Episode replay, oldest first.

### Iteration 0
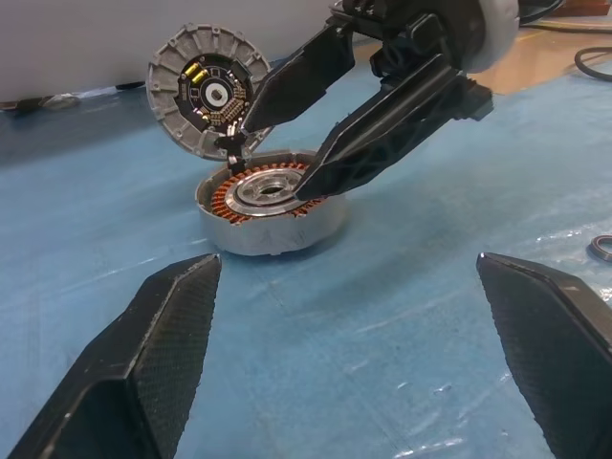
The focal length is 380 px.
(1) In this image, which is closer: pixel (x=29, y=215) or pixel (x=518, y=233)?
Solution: In this photo, of pixel (x=29, y=215) and pixel (x=518, y=233), the one closer to the camera is pixel (x=518, y=233).
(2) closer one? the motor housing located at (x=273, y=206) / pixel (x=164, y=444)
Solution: Comparing the motor housing located at (x=273, y=206) and pixel (x=164, y=444), the smaller distance from the camera belongs to pixel (x=164, y=444).
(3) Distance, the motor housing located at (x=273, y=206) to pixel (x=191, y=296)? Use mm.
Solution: A straight line from the motor housing located at (x=273, y=206) to pixel (x=191, y=296) would be 136 millimeters long.

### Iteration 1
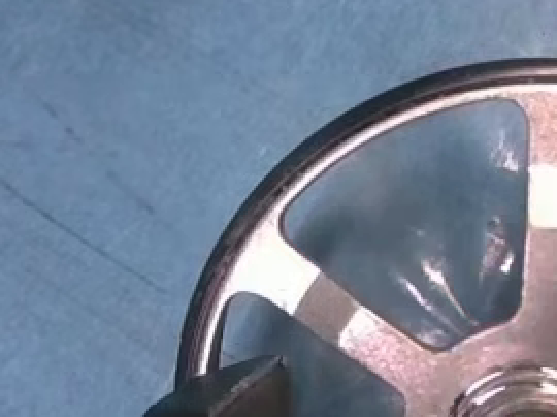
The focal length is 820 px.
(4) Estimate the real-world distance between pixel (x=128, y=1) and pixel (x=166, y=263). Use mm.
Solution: Taking depth into account, pixel (x=128, y=1) and pixel (x=166, y=263) are 43 millimeters apart.
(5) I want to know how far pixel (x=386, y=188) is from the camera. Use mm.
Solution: Relative to the camera, pixel (x=386, y=188) sits at a depth of 121 millimeters.
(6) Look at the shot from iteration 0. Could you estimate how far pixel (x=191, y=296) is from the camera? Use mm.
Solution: Seen from the camera, pixel (x=191, y=296) lies at a depth of 84 millimeters.
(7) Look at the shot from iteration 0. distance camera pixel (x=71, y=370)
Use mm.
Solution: In camera coordinates, pixel (x=71, y=370) has a depth of 61 millimeters.
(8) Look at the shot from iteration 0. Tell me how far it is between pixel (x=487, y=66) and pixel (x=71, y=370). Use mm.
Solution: The Euclidean distance from pixel (x=487, y=66) to pixel (x=71, y=370) measures 191 millimeters.
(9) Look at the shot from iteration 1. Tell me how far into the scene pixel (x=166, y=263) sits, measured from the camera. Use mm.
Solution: As far as I can tell, pixel (x=166, y=263) is 128 millimeters from the camera.
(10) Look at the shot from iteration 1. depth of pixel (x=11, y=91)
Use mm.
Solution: Pixel (x=11, y=91) appears at a camera distance of 141 millimeters.
